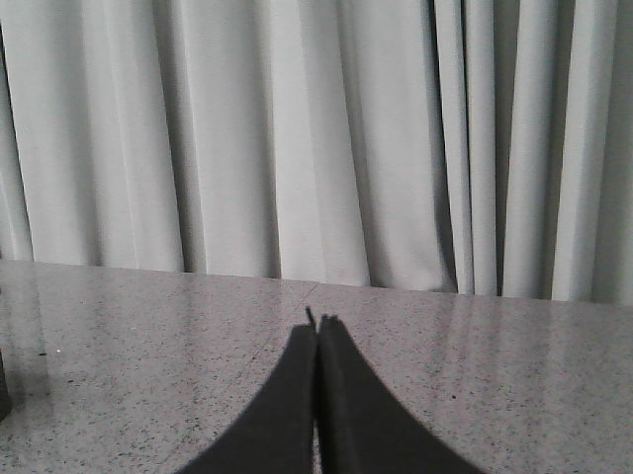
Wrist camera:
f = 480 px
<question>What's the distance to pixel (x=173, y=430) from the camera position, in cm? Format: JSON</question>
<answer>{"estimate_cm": 34.8}</answer>
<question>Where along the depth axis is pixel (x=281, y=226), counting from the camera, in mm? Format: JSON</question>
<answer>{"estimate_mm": 681}</answer>
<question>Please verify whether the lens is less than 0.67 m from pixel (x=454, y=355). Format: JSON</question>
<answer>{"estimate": true}</answer>
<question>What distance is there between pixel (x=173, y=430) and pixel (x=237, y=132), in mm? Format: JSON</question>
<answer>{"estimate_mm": 427}</answer>
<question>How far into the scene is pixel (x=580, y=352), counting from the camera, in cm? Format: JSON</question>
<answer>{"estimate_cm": 45.7}</answer>
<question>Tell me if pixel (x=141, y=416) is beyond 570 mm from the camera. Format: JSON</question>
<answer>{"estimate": false}</answer>
